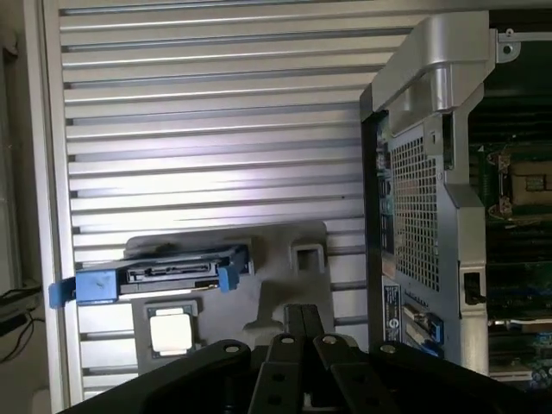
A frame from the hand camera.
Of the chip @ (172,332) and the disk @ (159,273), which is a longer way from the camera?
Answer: chip
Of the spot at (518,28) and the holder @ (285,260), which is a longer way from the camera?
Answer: holder @ (285,260)
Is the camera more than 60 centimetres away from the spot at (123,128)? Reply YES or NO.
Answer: NO.
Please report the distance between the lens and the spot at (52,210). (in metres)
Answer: 0.376
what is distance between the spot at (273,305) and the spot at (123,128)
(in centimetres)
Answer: 25.5
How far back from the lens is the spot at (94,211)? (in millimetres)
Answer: 373
